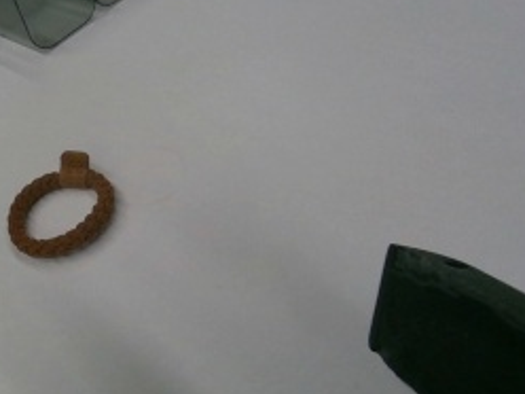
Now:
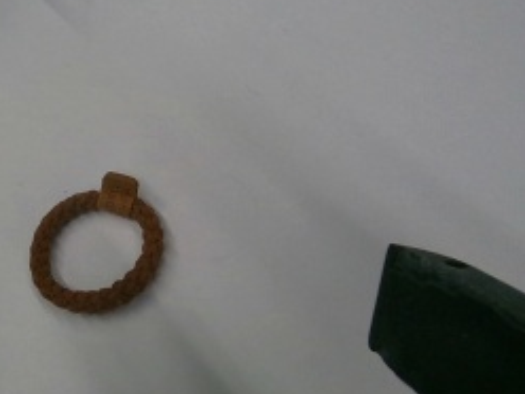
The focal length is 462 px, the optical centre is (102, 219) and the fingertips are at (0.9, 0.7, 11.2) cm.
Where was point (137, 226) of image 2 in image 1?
[93, 192]
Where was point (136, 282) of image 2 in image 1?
[95, 220]
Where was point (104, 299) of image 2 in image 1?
[71, 238]
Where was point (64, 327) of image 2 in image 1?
[38, 272]
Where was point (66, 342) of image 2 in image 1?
[40, 284]
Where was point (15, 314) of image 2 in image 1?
out of view
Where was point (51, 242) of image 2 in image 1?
[24, 214]
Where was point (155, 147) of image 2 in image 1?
[101, 138]
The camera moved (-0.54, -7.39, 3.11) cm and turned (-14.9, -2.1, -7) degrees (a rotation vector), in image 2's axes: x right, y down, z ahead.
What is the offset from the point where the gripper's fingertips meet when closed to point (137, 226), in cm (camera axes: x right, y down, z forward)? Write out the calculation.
Match in image 1: (93, 192)
Lens distortion: small
Corrected for the turn = (93, 192) rotated by (14.9, 2.1, 7) degrees = (121, 67)
Shift in y = 67 - 226 = -159 px
Pixels from centre = 67 - 219 = -152 px
Depth = (focal length * move down - pixels from centre * move ahead) / shift = (462 * (-7.39) - (-152) * 3.11) / (-159) = (-3414.18 - (-472.72)) / (-159) = -2941.46 / (-159) = 18.5 cm
Right of the camera = (x - centre x) * depth / focal length = (137 - 102) * 18.5 / 462 = 1.4 cm
Down from the camera = (y - centre y) * depth / focal length = (226 - 219) * 18.5 / 462 = 0.3 cm
From the fingertips = (right, down, depth) - fingertips = (1.4, 0.3, 18.5) - (0.9, 0.7, 11.2) = (0.5, -0.4, 7.3) cm
Would the fingertips close on that exact spot? no
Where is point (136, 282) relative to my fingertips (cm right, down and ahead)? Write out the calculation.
Match in image 1: (95, 220)
Lens distortion: small
Corrected for the turn = (95, 220) rotated by (14.9, 2.1, 7) degrees = (120, 98)
Shift in y = 98 - 282 = -184 px
Pixels from centre = 98 - 219 = -121 px
Depth = (focal length * move down - pixels from centre * move ahead) / shift = (462 * (-7.39) - (-121) * 3.11) / (-184) = (-3414.18 - (-376.31)) / (-184) = -3037.87 / (-184) = 16.5 cm
Right of the camera = (x - centre x) * depth / focal length = (136 - 102) * 16.5 / 462 = 1.2 cm
Down from the camera = (y - centre y) * depth / focal length = (282 - 219) * 16.5 / 462 = 2.2 cm
From the fingertips = (right, down, depth) - fingertips = (1.2, 2.2, 16.5) - (0.9, 0.7, 11.2) = (0.3, 1.5, 5.3) cm
Would the fingertips close on that exact spot? no
